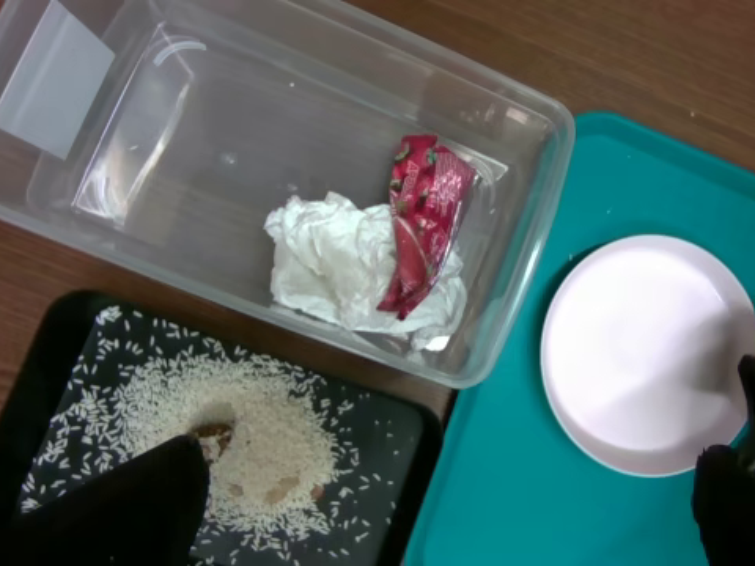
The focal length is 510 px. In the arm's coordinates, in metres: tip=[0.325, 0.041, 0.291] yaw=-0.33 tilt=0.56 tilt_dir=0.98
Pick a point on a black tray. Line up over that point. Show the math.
Black tray: at (65, 340)
Going straight down, the gripper lands at: (392, 368)
Gap right in the image: about -0.224 m
Gap up in the image: about 0.014 m
Image right, in the arm's axes = (cos(yaw), sin(yaw)) = (cos(-0.33), sin(-0.33)) = (0.946, -0.324)
Image up, in the arm's axes = (-sin(yaw), cos(yaw)) = (0.324, 0.946)
Move = gap right * image right + gap up * image up = -0.224 * (0.946, -0.324) + 0.014 * (0.324, 0.946) = (-0.207, 0.086) m
Target = tip + move = (0.325, 0.041) + (-0.207, 0.086) = (0.118, 0.127) m
Distance to move = sqrt((-0.207)^2 + 0.086^2) = 0.224 m
Lined up before moving (within 0.02 m)? 0.224 >= 0.02, so no
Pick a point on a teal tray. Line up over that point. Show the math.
Teal tray: at (526, 505)
Going straight down, the gripper lands at: (392, 368)
Gap right in the image: about 0.107 m
Gap up in the image: about -0.111 m
Image right, in the arm's axes = (cos(yaw), sin(yaw)) = (cos(-0.33), sin(-0.33)) = (0.946, -0.324)
Image up, in the arm's axes = (-sin(yaw), cos(yaw)) = (0.324, 0.946)
Move = gap right * image right + gap up * image up = 0.107 * (0.946, -0.324) + (-0.111) * (0.324, 0.946) = (0.065, -0.140) m
Target = tip + move = (0.325, 0.041) + (0.065, -0.140) = (0.390, -0.099) m
Distance to move = sqrt(0.065^2 + (-0.140)^2) = 0.154 m
Lined up before moving (within 0.02 m)? 0.154 >= 0.02, so no
